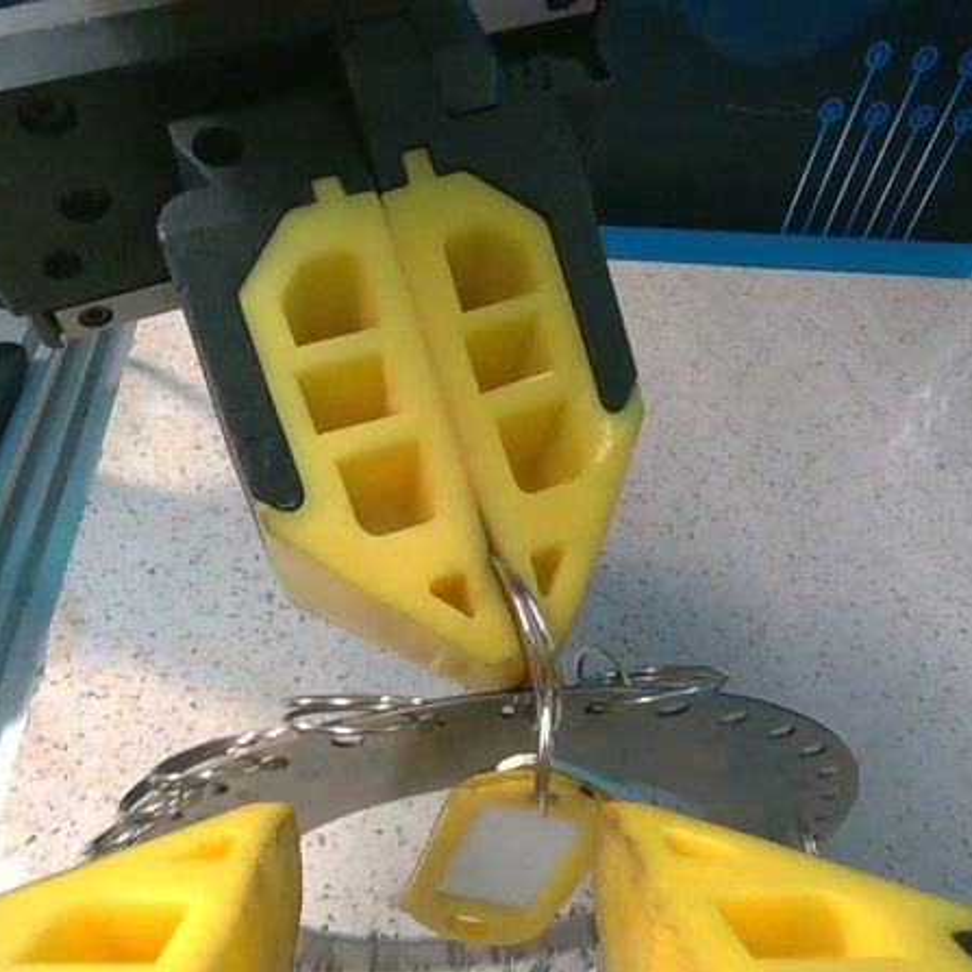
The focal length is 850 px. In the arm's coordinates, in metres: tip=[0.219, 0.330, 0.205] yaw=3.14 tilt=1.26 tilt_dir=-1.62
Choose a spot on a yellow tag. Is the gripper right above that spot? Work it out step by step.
Yellow tag: pixel (499, 860)
Spot straight below the gripper: below the image
Gap right in the image ~ 0.010 m
Gap up in the image ~ 0.009 m
Image right, in the arm's axes = (cos(yaw), sin(yaw)) = (cos(3.14), sin(3.14)) = (-1.000, 0.002)
Image up, in the arm's axes = (-sin(yaw), cos(yaw)) = (-0.002, -1.000)
Move = gap right * image right + gap up * image up = 0.010 * (-1.000, 0.002) + 0.009 * (-0.002, -1.000) = (-0.010, -0.009) m
Target = tip + move = (0.219, 0.330) + (-0.010, -0.009) = (0.209, 0.321) m
Distance to move = sqrt((-0.010)**2 + (-0.009)**2) = 0.013 m
Lined up (within 0.02 m)? 0.013 < 0.02, so yes
